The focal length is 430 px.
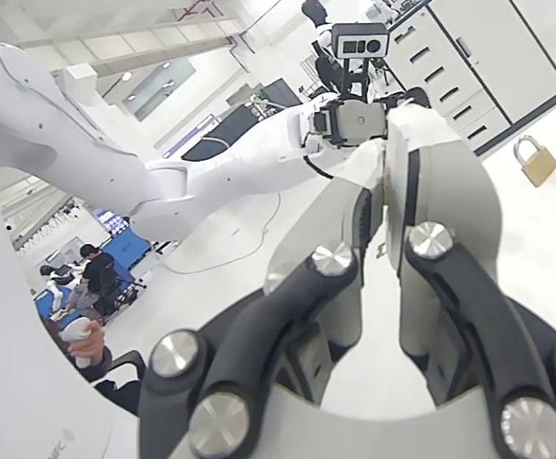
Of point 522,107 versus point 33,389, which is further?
point 522,107

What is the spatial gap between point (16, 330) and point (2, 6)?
18.020ft

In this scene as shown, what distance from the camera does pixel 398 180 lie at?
0.104m

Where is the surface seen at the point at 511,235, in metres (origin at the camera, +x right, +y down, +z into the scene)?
(0.273, 0.012, 0.468)

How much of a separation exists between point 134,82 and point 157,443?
6909mm

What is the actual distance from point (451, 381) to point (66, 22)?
6.410 meters

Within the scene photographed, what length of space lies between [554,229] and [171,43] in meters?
6.691

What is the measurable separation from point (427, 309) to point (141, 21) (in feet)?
23.571

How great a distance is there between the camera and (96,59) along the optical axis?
18.443 ft

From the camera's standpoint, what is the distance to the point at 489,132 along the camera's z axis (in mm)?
2111

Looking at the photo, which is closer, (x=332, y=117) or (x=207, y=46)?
(x=332, y=117)

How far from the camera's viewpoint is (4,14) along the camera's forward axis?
4619 mm

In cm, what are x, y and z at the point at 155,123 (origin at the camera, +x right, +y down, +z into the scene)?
(-175.6, -152.7, 636.7)

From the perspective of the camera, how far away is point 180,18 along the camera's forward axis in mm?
6493

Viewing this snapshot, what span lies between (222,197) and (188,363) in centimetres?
61.2

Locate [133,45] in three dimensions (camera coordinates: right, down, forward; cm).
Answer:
(-204.0, -255.5, 597.1)

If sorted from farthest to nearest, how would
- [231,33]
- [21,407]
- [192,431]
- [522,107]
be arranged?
[231,33] → [522,107] → [21,407] → [192,431]

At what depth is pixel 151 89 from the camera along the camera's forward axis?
6352 mm

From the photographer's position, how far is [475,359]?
7.3cm

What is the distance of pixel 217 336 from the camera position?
8.5 centimetres

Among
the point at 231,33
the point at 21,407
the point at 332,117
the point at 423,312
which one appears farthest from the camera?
the point at 231,33

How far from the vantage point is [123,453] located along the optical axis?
45.5 centimetres

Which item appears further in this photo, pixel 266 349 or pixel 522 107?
pixel 522 107
